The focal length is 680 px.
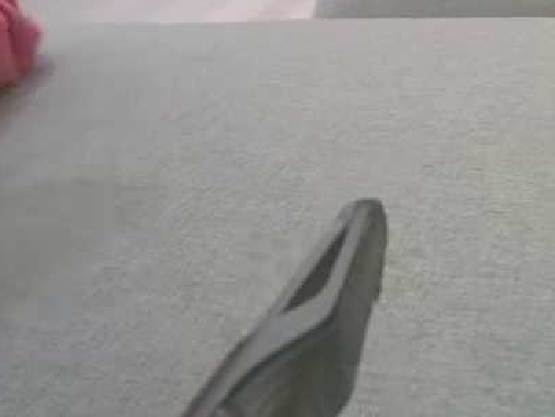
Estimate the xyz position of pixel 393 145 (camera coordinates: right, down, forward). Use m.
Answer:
(0.043, -0.024, 0.262)

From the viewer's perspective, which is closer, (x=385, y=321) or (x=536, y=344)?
(x=536, y=344)

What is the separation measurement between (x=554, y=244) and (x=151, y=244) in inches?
5.49

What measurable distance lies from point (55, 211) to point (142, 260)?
63mm

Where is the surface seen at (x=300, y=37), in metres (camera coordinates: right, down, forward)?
(0.012, -0.098, 0.402)

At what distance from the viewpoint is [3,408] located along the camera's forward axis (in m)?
0.23

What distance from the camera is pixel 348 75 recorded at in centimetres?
33.1

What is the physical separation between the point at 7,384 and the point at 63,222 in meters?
0.08

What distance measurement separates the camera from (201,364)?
0.682ft

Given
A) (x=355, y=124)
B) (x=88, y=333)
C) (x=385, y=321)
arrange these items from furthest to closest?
(x=355, y=124), (x=88, y=333), (x=385, y=321)

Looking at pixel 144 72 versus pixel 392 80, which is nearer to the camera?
pixel 392 80

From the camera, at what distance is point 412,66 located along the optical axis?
321 millimetres

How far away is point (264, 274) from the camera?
227 millimetres

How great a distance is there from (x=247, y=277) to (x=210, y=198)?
52 mm

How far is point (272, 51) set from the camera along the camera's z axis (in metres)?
0.39

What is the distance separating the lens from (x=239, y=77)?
363 millimetres

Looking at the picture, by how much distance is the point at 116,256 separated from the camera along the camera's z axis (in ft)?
0.86

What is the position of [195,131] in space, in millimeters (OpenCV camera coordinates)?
(-34, -34, 324)

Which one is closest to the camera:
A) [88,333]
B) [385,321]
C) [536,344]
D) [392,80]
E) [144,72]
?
[536,344]

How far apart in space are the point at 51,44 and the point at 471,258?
1.219ft

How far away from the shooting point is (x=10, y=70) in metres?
0.41
